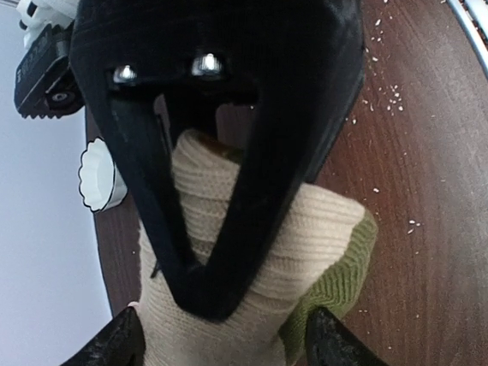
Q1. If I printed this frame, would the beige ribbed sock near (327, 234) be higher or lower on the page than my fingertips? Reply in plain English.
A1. The beige ribbed sock near (327, 234) is higher in the frame.

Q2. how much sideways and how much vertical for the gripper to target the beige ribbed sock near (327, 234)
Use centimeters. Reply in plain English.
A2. Approximately 2.4cm right and 4.8cm up.

